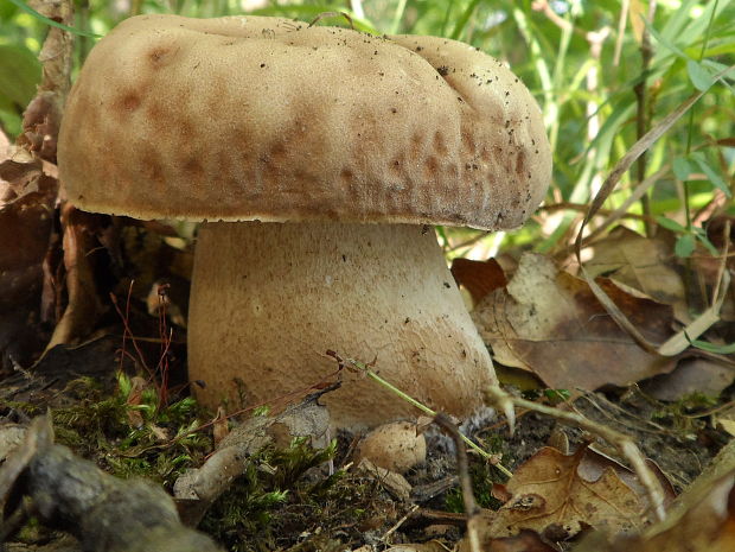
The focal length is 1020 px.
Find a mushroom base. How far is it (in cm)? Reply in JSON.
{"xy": [331, 310], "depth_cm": 25.7}
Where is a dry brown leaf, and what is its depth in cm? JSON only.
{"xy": [570, 328], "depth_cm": 30.3}
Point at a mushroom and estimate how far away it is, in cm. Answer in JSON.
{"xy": [311, 194], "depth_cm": 22.6}
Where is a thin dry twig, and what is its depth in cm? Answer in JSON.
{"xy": [609, 438], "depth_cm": 19.7}
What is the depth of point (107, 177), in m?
0.23
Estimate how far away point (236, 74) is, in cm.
22.7
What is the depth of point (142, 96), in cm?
23.2
